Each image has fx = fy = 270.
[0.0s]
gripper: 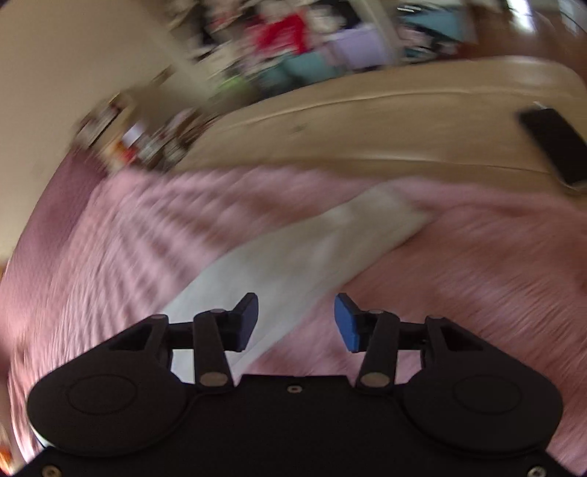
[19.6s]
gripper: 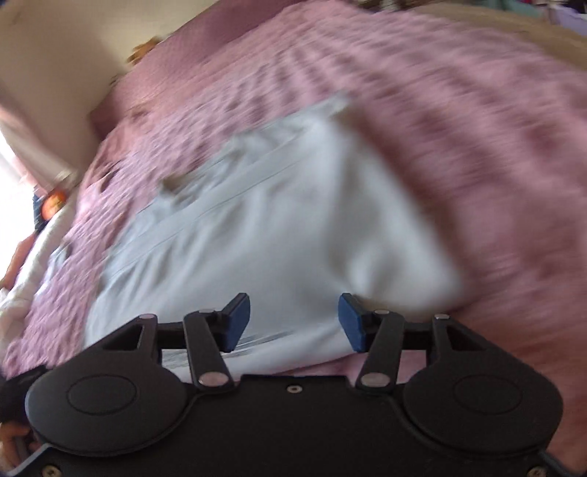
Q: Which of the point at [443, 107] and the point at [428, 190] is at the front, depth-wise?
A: point at [428, 190]
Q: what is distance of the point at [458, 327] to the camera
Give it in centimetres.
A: 7.5
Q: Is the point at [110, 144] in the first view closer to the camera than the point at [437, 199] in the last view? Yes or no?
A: No
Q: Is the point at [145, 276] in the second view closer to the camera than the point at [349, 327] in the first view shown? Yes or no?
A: No
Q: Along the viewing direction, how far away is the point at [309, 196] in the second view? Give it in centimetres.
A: 19.9
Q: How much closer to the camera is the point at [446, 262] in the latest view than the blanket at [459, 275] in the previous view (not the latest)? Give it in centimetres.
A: 2.1
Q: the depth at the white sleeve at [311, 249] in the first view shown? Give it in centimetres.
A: 22.0
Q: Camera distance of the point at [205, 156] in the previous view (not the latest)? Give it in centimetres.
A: 81.6
